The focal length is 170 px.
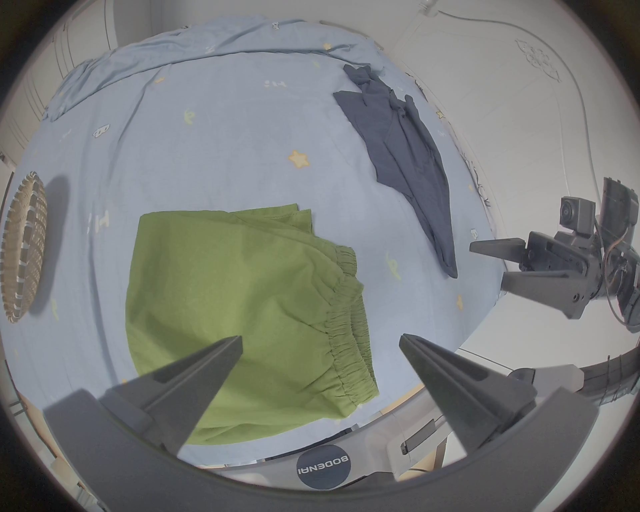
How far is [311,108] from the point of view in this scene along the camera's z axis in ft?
0.97

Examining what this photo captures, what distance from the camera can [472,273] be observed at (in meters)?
0.37

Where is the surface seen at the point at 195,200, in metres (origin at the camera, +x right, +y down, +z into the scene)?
(-0.169, -0.076, 0.197)

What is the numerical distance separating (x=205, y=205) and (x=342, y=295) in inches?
8.35

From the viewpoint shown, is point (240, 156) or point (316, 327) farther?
point (240, 156)

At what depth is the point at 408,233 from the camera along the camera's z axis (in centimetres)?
30.5

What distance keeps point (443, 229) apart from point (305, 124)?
14.05 inches

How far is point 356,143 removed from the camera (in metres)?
0.31

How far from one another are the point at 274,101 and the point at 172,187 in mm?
261

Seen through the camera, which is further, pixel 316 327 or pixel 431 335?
pixel 431 335

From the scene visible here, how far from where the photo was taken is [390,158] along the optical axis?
32.2 centimetres

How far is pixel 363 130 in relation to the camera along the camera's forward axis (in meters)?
0.33

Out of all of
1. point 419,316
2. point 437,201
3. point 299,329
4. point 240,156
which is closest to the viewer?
point 299,329

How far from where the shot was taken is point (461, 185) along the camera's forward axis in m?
0.44

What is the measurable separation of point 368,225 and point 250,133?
0.835ft

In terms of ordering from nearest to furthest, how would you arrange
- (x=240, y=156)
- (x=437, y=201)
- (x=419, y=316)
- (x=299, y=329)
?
1. (x=299, y=329)
2. (x=240, y=156)
3. (x=419, y=316)
4. (x=437, y=201)

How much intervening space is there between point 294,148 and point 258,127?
3.04 inches

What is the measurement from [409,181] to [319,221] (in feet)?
0.74

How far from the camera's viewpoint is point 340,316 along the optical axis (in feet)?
0.62

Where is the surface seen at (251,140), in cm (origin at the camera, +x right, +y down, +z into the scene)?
(-11.3, -18.9, 24.0)

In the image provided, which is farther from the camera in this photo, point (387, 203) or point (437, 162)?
point (437, 162)

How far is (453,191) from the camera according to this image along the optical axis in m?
0.41

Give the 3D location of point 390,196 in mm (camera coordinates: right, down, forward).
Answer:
(137, -116, 309)
